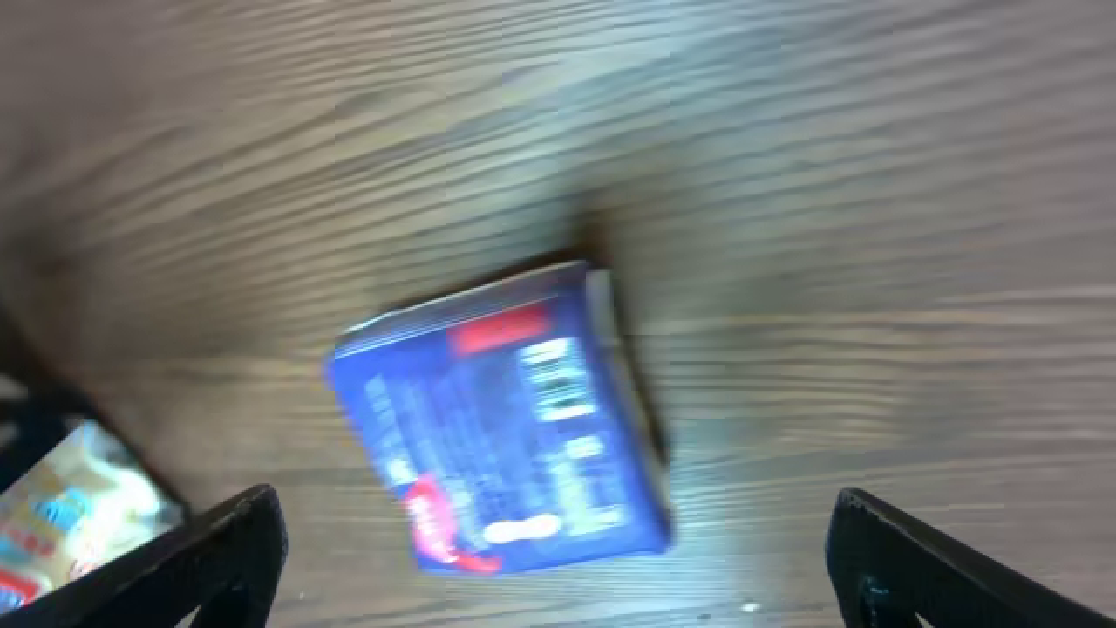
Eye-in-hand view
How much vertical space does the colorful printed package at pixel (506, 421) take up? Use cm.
5.1
